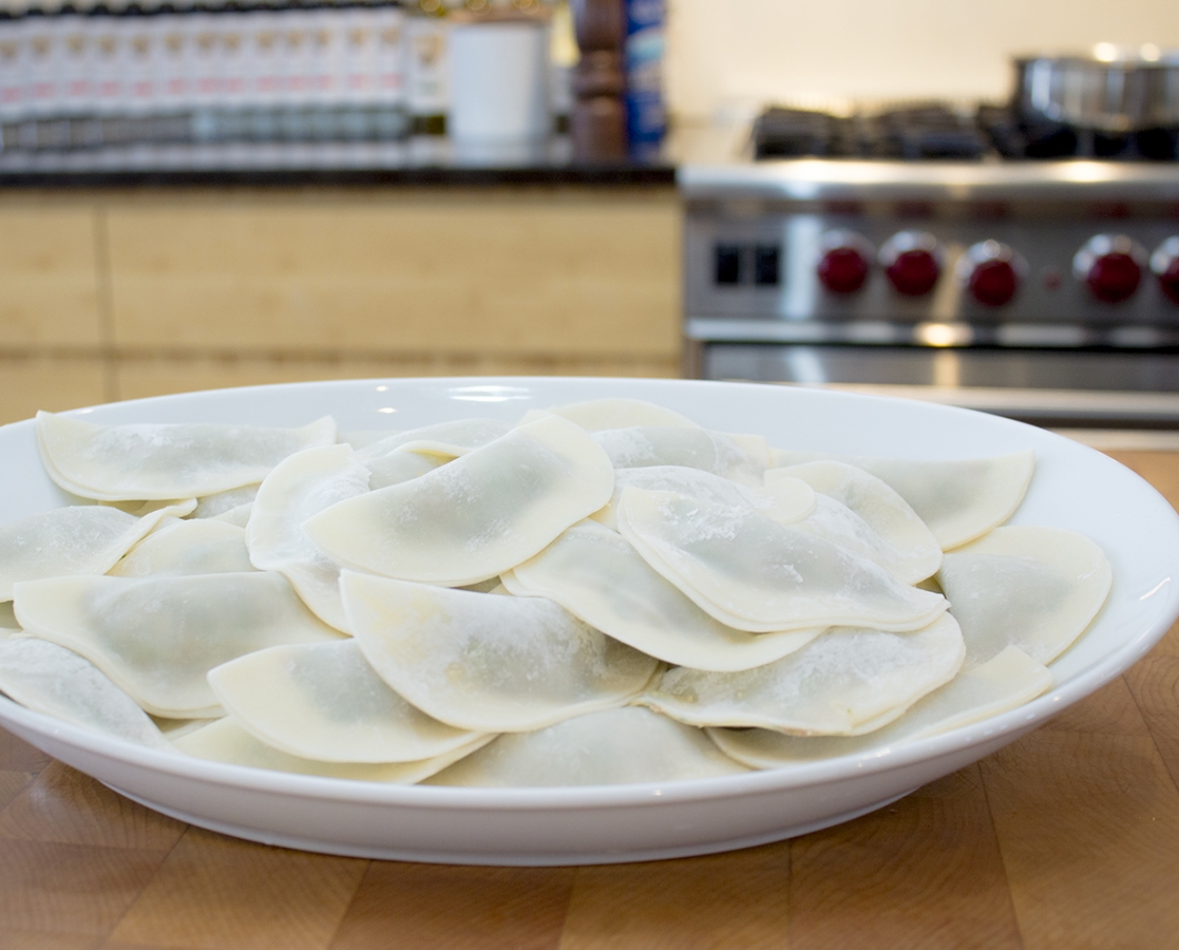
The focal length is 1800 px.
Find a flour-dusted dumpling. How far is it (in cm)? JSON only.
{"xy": [914, 725], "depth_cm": 46.6}
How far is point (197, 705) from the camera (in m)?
0.479
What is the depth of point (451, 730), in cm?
46.3
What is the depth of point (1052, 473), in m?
0.559
